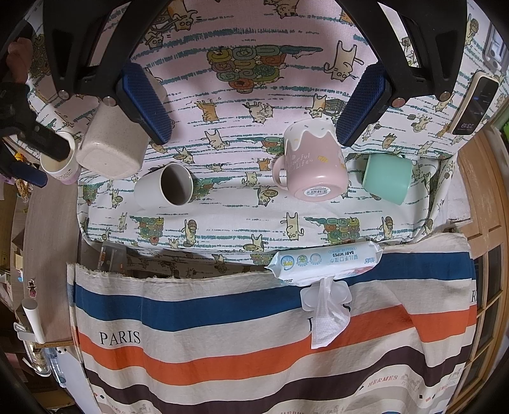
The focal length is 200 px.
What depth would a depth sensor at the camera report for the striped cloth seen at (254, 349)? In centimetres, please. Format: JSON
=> {"result_cm": 32.0}
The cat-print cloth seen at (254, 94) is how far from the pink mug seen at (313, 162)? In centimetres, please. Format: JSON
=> {"result_cm": 10.4}
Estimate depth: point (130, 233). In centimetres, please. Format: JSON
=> {"result_cm": 38.3}
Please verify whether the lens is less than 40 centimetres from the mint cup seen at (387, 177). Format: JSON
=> {"result": true}
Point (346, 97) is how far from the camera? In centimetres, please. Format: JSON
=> {"result_cm": 19.3}
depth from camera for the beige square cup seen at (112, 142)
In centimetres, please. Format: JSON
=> {"result_cm": 12.1}
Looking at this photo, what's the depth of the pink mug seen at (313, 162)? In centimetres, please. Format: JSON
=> {"result_cm": 21.8}
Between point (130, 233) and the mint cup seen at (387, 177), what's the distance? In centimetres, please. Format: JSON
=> {"result_cm": 54.1}
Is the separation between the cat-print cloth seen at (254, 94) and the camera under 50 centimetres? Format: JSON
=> {"result": true}
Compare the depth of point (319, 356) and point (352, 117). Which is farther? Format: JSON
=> {"result": "point (319, 356)"}
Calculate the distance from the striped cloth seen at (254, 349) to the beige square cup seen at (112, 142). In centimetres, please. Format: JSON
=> {"result_cm": 42.2}
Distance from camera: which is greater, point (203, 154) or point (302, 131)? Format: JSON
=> {"result": "point (203, 154)"}
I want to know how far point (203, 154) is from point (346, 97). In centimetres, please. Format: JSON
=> {"result_cm": 24.1}
